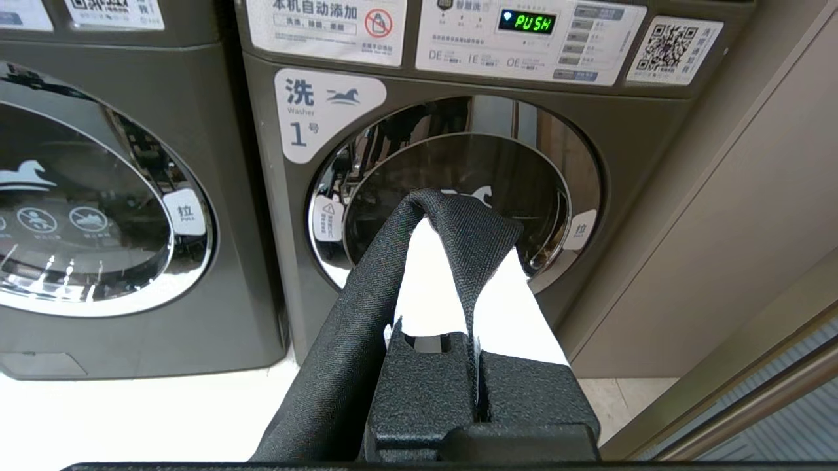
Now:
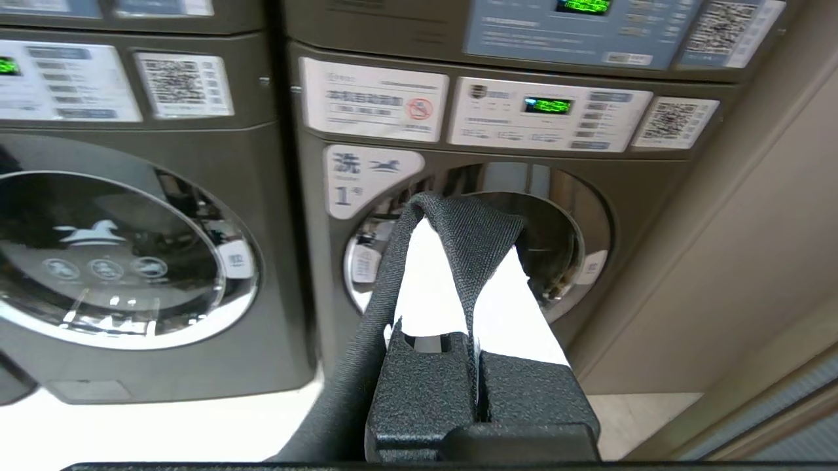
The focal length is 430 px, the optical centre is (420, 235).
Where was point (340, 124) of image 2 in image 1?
[287, 42]
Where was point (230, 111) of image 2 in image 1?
[160, 24]
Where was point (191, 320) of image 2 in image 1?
[136, 285]
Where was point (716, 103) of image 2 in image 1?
[720, 26]
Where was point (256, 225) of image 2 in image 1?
[205, 170]
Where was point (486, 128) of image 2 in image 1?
[456, 49]
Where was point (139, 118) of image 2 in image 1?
[50, 26]
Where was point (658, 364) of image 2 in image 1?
[653, 345]
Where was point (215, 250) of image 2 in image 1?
[159, 200]
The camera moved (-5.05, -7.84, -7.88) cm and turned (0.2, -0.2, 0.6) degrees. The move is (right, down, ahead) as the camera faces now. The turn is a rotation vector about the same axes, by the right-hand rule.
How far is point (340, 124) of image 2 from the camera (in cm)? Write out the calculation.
Same point in image 1: (287, 42)
Lens distortion: small
Without the rotation = (287, 42) rotated by (-0.2, 0.2, -0.6) degrees = (287, 45)
Parallax in y = 45 - 124 = -79 px
Pixels from centre = 45 - 235 = -190 px
Depth = (focal length * move down - pixels from centre * move ahead) / parallax = (430 * (-7.84) - (-190) * (-7.88)) / (-79) = (-3371.2 - 1497.2) / (-79) = -4868.4 / (-79) = 61.6 cm
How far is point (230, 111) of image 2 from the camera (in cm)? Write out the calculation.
Same point in image 1: (160, 24)
Lens distortion: small
Without the rotation = (160, 24) rotated by (-0.2, 0.2, -0.6) degrees = (160, 29)
Parallax in y = 29 - 111 = -82 px
Pixels from centre = 29 - 235 = -206 px
Depth = (focal length * move down - pixels from centre * move ahead) / parallax = (430 * (-7.84) - (-206) * (-7.88)) / (-82) = (-3371.2 - 1623.28) / (-82) = -4994.48 / (-82) = 60.9 cm
